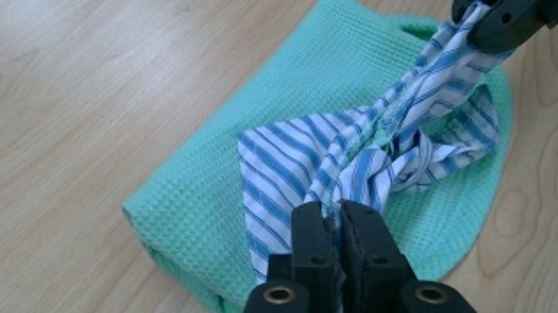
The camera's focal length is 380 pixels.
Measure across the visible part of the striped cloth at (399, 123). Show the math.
Physical span ≈ 10.2 cm
Edge pixels: (245, 211), (483, 76)
Span in pixels = √((483 − 245)² + (211 − 76)²) = 274 px
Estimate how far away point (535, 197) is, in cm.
16.3
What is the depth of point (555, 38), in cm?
20.7
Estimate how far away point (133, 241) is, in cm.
16.6
